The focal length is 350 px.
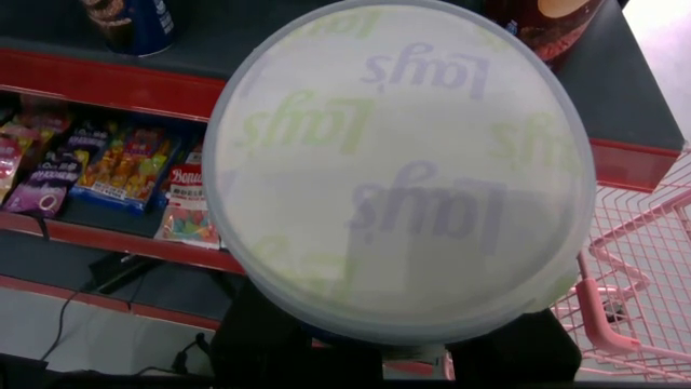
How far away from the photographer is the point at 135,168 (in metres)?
0.717

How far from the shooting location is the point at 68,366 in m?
1.038

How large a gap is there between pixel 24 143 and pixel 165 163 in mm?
306

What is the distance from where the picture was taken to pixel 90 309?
3.559 feet

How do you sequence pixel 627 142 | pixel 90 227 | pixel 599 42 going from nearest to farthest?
pixel 627 142
pixel 599 42
pixel 90 227

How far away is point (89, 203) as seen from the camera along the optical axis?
0.700m

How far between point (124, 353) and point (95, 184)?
60.9 centimetres

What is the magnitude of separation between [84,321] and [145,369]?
0.239 metres

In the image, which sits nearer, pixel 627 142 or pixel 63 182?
pixel 627 142

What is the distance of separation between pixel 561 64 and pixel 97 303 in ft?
4.053

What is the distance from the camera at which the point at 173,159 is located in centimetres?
73.6

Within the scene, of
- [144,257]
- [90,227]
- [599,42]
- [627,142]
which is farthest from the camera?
[144,257]

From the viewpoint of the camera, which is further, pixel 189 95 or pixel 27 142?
pixel 27 142

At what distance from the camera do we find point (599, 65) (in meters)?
0.337

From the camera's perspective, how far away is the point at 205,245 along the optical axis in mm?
665

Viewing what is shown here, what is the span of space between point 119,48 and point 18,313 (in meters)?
1.202

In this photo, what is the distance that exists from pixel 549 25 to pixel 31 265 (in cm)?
133.6

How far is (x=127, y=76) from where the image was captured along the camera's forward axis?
31.7 cm

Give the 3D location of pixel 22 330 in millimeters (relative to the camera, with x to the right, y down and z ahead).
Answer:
(-952, 400, 1057)

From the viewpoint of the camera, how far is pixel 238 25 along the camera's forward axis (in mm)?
355

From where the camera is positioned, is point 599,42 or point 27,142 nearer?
point 599,42

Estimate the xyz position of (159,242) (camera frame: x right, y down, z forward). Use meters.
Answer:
(-0.349, 0.090, 0.673)

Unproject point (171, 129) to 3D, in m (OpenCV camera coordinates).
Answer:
(-0.374, -0.144, 0.772)
